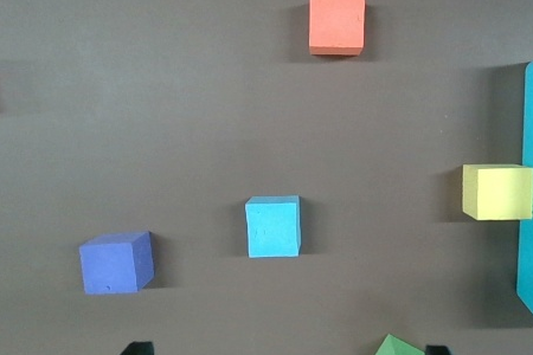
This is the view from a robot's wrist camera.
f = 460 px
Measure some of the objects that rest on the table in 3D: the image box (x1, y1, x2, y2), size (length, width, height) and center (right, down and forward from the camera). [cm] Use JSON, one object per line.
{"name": "light blue cube", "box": [79, 232, 154, 295], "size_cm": [6.9, 6.6, 5.9], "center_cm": [-17.6, 10.0, 58.5]}

